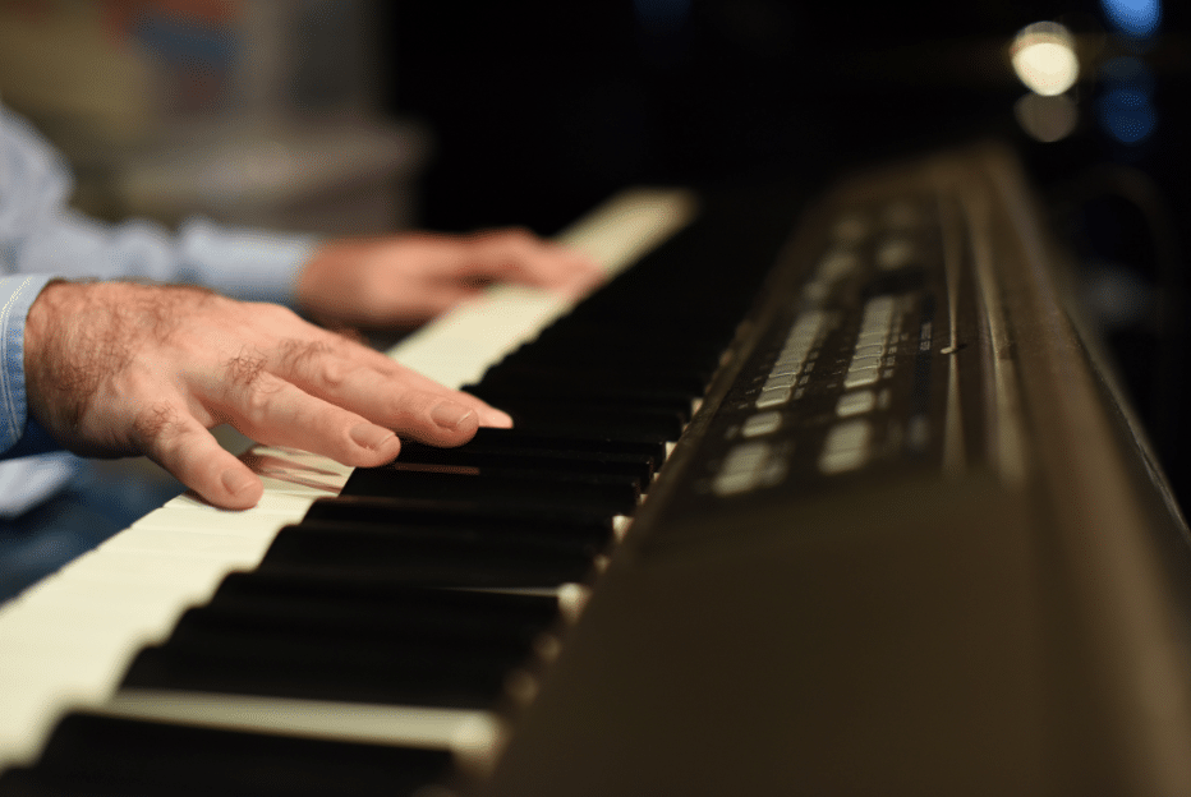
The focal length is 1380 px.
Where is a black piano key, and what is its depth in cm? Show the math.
Position in the image: (349, 645)
Opposite edges: (134, 660), (552, 618)
Span in pixels = √((552 - 134)² + (660 - 618)²) = 420 px
Actual span ≈ 9.0 cm
Depth = focal length · actual span / span in pixels = 1380 · 9.0 / 420 = 29.6 cm
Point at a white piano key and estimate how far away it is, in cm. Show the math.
Position in the image: (309, 719)
Opposite edges: (106, 704), (497, 731)
Span in pixels = √((497 - 106)² + (731 - 704)²) = 392 px
Actual span ≈ 8.0 cm
Depth = focal length · actual span / span in pixels = 1380 · 8.0 / 392 = 28.2 cm
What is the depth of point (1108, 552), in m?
0.276
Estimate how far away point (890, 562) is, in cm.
28.6
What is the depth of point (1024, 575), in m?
0.275
